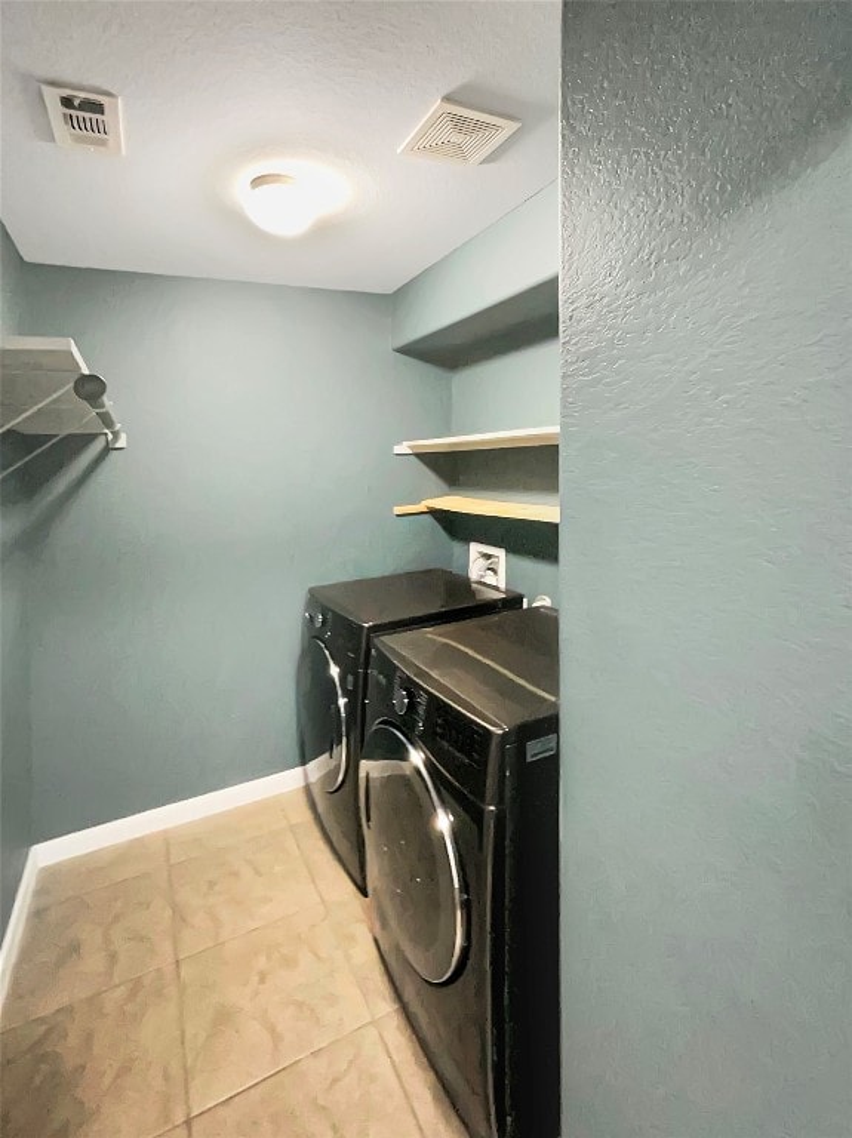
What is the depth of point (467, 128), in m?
1.213
